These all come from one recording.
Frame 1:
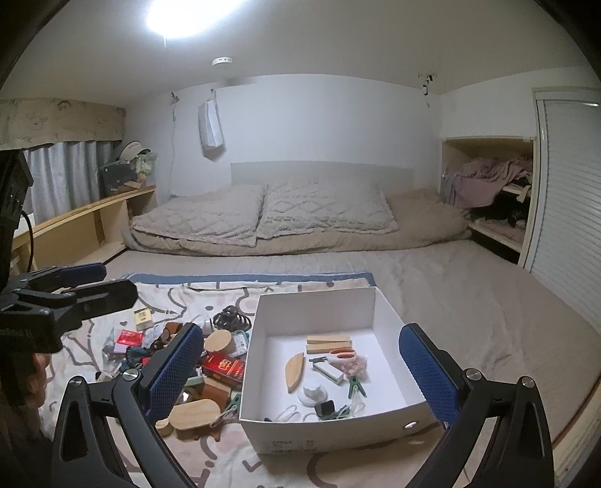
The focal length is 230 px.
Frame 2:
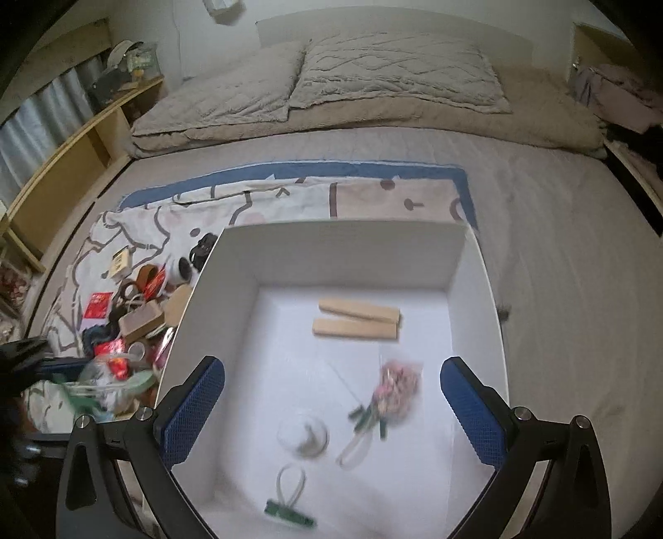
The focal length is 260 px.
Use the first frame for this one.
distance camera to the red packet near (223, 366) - 36.8 centimeters.
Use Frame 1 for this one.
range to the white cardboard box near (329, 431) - 20.0 centimeters.
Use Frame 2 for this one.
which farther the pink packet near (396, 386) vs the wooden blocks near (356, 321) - The wooden blocks.
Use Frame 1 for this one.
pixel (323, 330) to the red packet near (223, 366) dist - 23.7 centimeters.
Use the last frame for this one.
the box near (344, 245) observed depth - 26.4 centimeters.
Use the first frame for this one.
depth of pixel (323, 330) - 50.5 centimeters.
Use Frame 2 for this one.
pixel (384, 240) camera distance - 25.4 centimeters.
